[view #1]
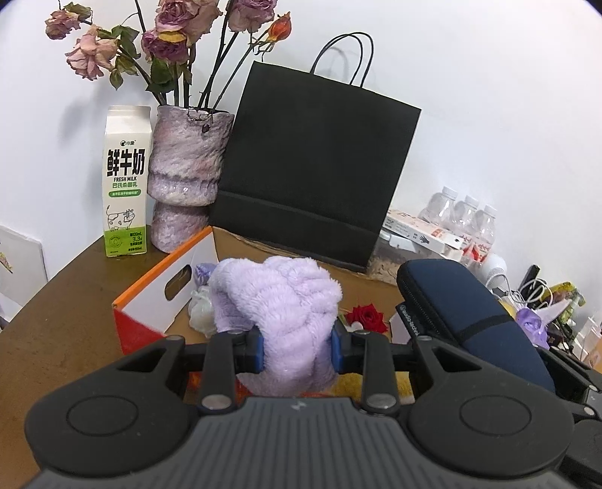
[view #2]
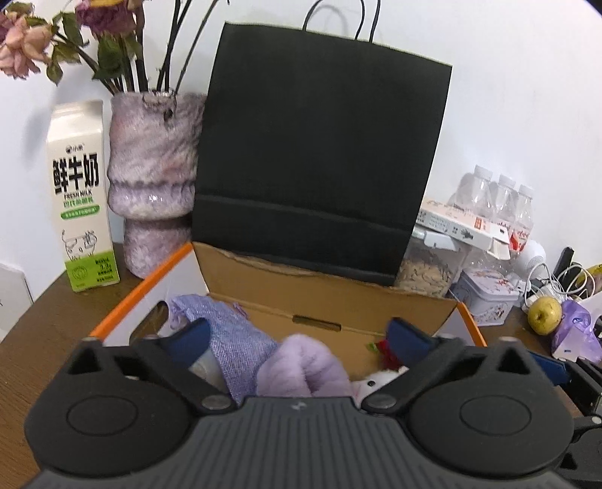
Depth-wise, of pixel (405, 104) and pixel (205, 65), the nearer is pixel (405, 104).
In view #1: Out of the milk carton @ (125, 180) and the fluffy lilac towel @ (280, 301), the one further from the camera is the milk carton.
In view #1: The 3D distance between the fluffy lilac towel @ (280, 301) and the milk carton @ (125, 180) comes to 34.7cm.
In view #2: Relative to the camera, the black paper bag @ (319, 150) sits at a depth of 27.5cm.
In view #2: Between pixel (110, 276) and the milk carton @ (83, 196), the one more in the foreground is the milk carton @ (83, 196).
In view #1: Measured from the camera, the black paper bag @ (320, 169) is 38.4cm away.
